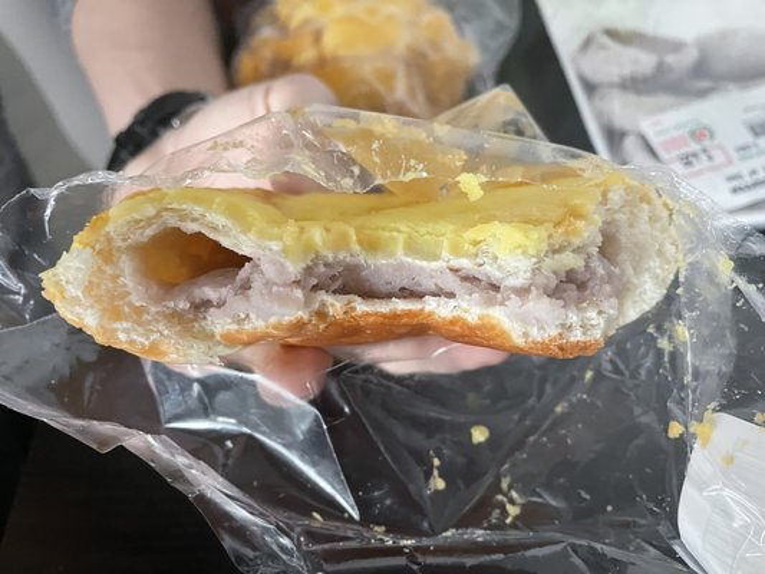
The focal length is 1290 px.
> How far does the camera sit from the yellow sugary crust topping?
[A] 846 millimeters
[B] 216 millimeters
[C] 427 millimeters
B
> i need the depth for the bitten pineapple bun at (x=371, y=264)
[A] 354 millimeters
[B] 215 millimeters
B
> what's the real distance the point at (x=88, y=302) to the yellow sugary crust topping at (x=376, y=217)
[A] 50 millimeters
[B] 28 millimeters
A
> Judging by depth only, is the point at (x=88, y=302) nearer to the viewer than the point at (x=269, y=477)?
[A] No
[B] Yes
B
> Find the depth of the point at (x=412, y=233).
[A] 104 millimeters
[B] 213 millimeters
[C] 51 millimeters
B
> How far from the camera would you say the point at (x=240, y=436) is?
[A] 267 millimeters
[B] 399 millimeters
A
